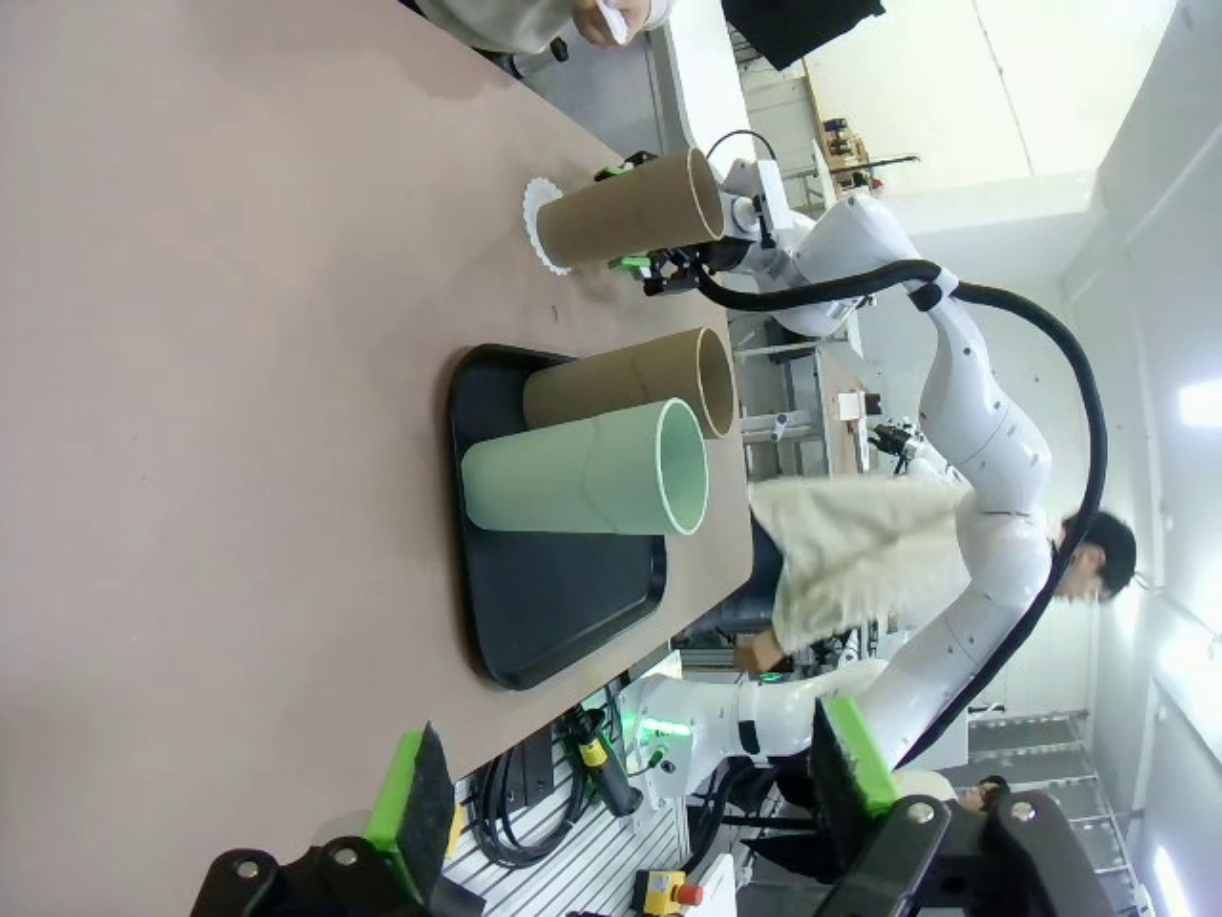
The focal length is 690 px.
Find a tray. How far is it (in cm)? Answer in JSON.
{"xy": [548, 597], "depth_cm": 57.2}
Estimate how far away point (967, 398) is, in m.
0.64
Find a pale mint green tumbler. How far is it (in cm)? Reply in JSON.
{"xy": [625, 472], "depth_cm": 40.7}
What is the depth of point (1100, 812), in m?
3.02
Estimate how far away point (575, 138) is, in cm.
69.9
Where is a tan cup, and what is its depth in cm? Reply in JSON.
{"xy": [684, 363], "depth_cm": 48.5}
